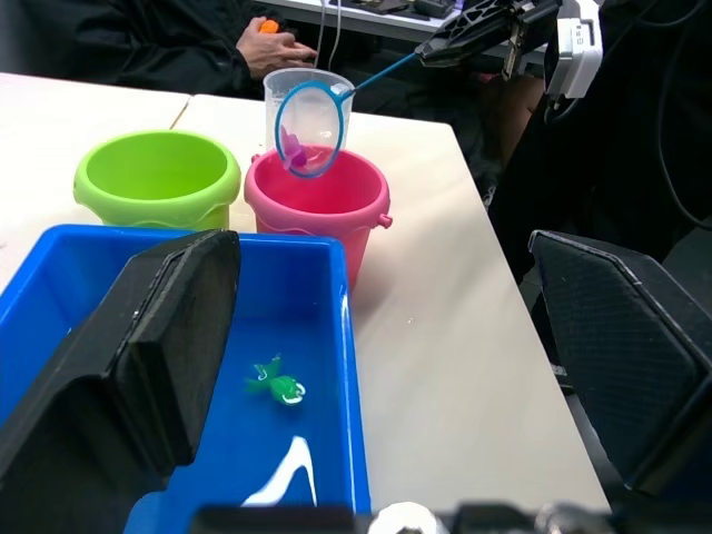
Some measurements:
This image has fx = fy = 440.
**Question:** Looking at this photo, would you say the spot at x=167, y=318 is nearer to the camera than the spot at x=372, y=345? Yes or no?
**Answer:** yes

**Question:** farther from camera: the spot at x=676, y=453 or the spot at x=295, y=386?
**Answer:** the spot at x=295, y=386

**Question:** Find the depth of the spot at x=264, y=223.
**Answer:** 32.8 cm

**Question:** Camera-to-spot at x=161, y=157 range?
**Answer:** 36.2 cm

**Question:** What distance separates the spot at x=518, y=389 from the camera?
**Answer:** 32.6 cm

